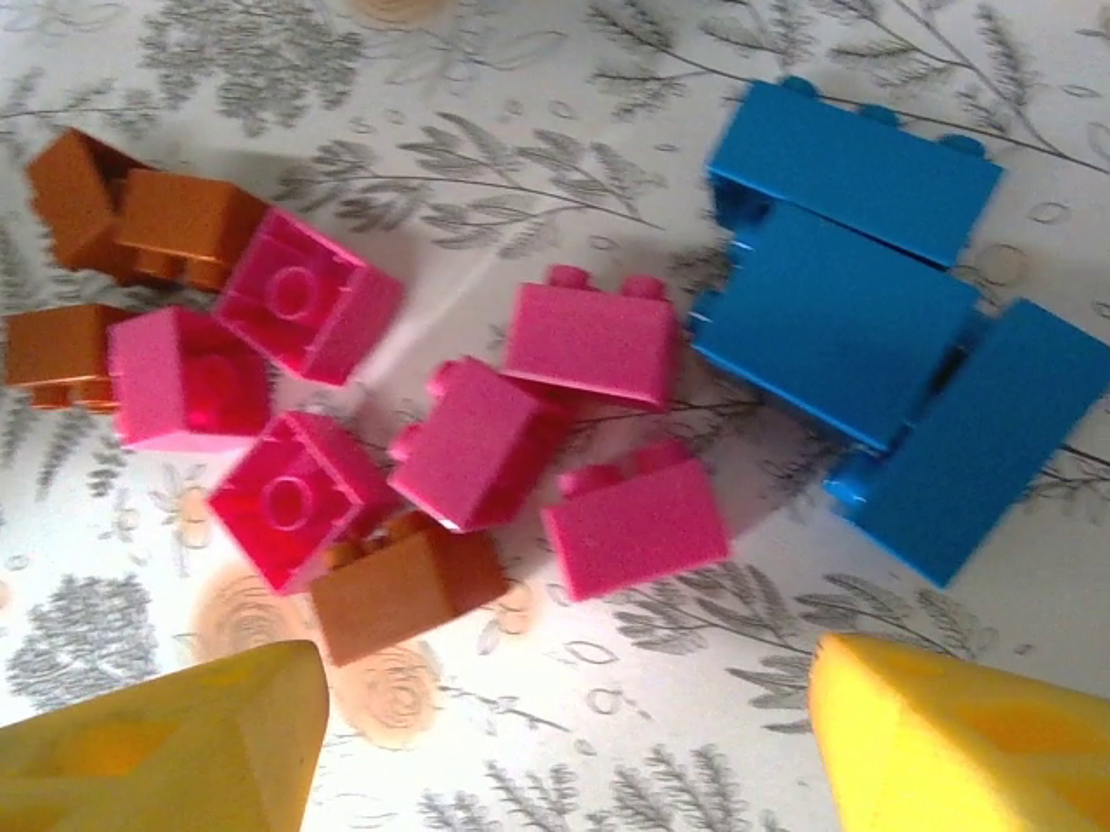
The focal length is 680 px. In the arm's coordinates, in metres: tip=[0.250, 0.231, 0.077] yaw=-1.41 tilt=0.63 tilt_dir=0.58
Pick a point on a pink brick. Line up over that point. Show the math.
Pink brick: pixel (633, 520)
Spot straight below the gripper: (647, 605)
Offset right in the picture: about 0.004 m
Offset up in the picture: about 0.021 m
Picture right, in the arm's axes = (cos(yaw), sin(yaw)) = (cos(-1.41), sin(-1.41)) = (0.160, -0.987)
Picture up, in the arm's axes = (-sin(yaw), cos(yaw)) = (0.987, 0.160)
Move = offset right * picture right + offset up * picture up = 0.004 * (0.160, -0.987) + 0.021 * (0.987, 0.160) = (0.021, -0.001) m
New position = tip + move = (0.250, 0.231) + (0.021, -0.001) = (0.271, 0.230) m
Length of the move = sqrt(0.021^2 + (-0.001)^2) = 0.021 m
Lined up before the move (within 0.02 m)? 0.021 >= 0.02, so no
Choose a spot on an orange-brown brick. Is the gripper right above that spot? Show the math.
Orange-brown brick: pixel (403, 590)
Spot straight below the gripper: (647, 605)
Offset right in the picture: about -0.043 m
Offset up in the picture: about 0.007 m
Picture right, in the arm's axes = (cos(yaw), sin(yaw)) = (cos(-1.41), sin(-1.41)) = (0.160, -0.987)
Picture up, in the arm's axes = (-sin(yaw), cos(yaw)) = (0.987, 0.160)
Move = offset right * picture right + offset up * picture up = -0.043 * (0.160, -0.987) + 0.007 * (0.987, 0.160) = (0.000, 0.044) m
New position = tip + move = (0.250, 0.231) + (0.000, 0.044) = (0.250, 0.275) m
Length of the move = sqrt(0.000^2 + 0.044^2) = 0.044 m
Lined up (within 0.02 m)? 0.044 >= 0.02, so no
